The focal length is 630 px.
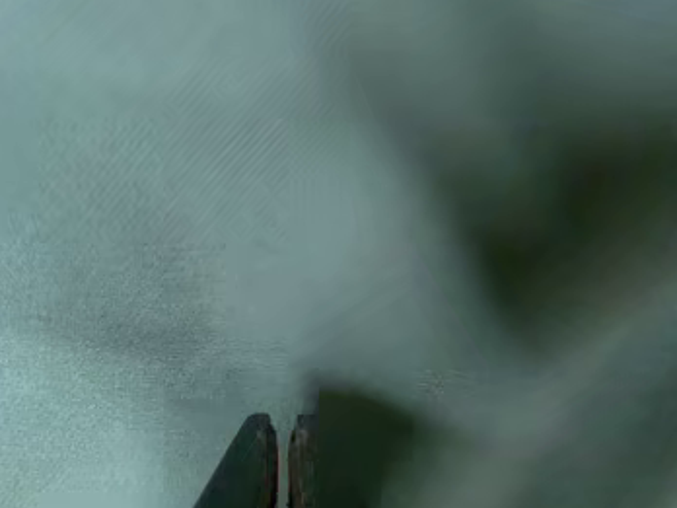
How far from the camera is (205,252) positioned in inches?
4.53

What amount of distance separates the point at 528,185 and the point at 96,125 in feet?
0.27

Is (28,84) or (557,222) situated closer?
(28,84)

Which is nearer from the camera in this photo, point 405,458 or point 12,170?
point 12,170

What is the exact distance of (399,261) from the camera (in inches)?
4.79

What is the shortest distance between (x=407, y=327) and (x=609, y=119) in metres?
0.06

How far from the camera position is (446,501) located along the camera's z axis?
0.13 m

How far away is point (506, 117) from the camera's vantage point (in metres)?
0.12

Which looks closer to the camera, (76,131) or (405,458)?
(76,131)

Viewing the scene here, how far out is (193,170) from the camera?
11.2cm

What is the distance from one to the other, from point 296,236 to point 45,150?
0.05m

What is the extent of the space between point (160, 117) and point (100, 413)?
0.06 m

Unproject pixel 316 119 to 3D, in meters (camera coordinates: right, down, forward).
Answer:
(-0.004, -0.024, 0.114)

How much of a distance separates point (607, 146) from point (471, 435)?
0.06m

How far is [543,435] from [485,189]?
0.05 m

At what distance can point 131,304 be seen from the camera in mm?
114

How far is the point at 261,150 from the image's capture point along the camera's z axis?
11.4 cm

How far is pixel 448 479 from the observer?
0.13 m

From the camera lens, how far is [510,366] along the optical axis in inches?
5.10

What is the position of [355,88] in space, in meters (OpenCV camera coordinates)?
(0.003, -0.030, 0.115)

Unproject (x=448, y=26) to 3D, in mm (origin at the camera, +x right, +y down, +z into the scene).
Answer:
(20, -42, 117)
